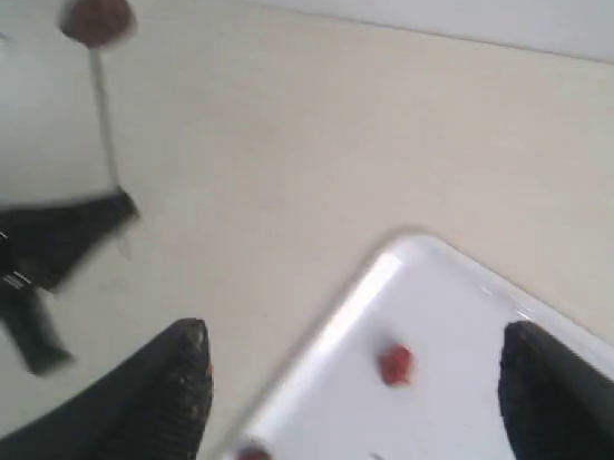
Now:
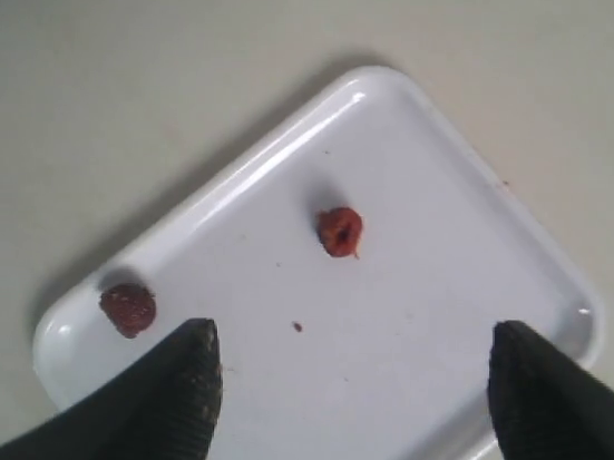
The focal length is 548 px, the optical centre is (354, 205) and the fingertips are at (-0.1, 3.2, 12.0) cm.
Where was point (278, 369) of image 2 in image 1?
out of view
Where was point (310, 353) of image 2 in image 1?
out of view
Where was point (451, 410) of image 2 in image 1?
out of view
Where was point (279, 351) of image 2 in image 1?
out of view
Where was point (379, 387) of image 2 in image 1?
out of view
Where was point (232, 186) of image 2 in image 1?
[318, 352]
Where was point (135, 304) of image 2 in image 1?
out of view
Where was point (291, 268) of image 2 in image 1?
[365, 407]
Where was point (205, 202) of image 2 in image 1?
[301, 370]
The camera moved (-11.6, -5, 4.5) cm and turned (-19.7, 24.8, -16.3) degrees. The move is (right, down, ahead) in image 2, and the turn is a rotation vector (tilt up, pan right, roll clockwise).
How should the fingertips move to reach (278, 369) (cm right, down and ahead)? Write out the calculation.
In image 1: out of view, so can't triangulate
Depth: about 29.8 cm
Right of the camera = (x - centre x) * depth / focal length = (278 - 354) * 29.8 / 548 = -4.1 cm
Down from the camera = (y - centre y) * depth / focal length = (369 - 205) * 29.8 / 548 = 8.9 cm
From the fingertips = (right, down, depth) - fingertips = (-4.1, 8.9, 29.8) - (-0.1, 3.2, 12.0) = (-4.0, 5.7, 17.8) cm
Between the fingers? no
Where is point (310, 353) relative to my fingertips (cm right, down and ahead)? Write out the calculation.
In image 1: out of view, so can't triangulate
Depth: about 29.8 cm
Right of the camera = (x - centre x) * depth / focal length = (310 - 354) * 29.8 / 548 = -2.4 cm
Down from the camera = (y - centre y) * depth / focal length = (353 - 205) * 29.8 / 548 = 8.0 cm
From the fingertips = (right, down, depth) - fingertips = (-2.4, 8.0, 29.8) - (-0.1, 3.2, 12.0) = (-2.3, 4.8, 17.8) cm
Between the fingers? no
